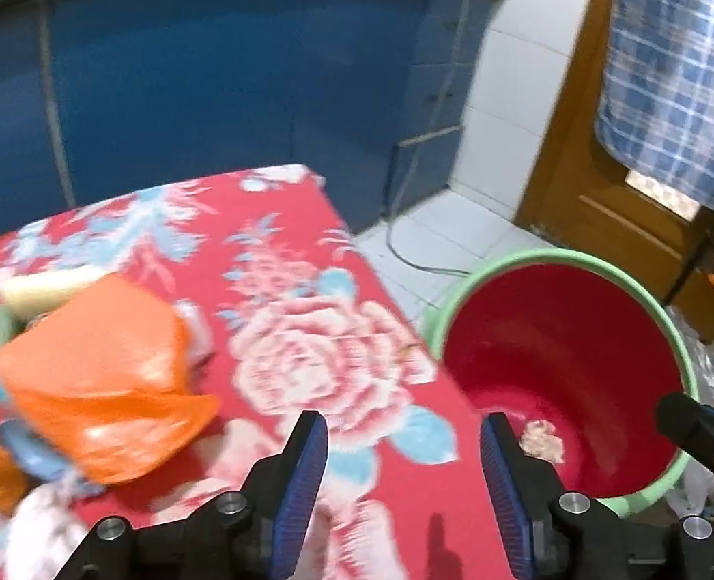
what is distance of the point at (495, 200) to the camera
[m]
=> About 1.465 m
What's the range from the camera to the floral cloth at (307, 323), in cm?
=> About 27.1 cm
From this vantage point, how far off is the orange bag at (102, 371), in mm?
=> About 163 mm
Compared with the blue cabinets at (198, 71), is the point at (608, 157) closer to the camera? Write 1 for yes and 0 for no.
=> 0
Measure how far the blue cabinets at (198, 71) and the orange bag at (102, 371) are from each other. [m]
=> About 0.590 m
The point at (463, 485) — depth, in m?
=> About 0.197 m
